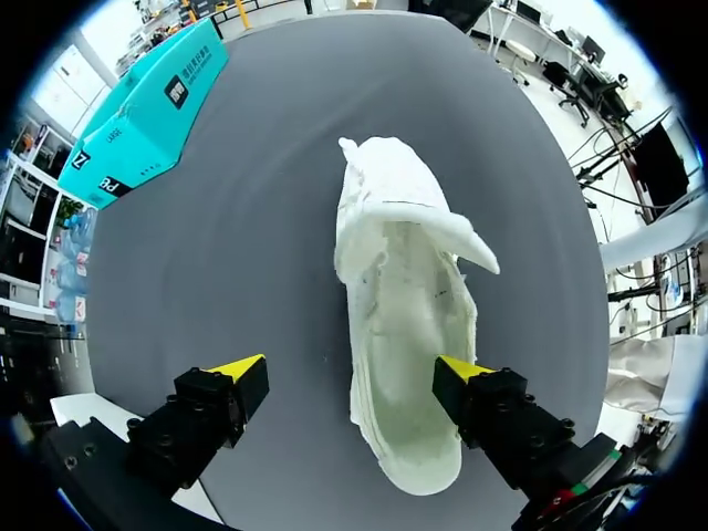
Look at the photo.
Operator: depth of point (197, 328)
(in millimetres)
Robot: I'd say 219 mm.
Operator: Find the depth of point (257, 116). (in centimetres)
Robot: About 27.6 cm.
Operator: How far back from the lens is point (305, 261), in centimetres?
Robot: The depth is 23.0 cm.
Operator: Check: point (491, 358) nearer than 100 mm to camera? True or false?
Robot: false
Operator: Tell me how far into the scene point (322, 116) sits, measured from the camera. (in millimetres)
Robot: About 268 mm.
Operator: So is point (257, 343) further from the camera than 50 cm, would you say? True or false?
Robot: false
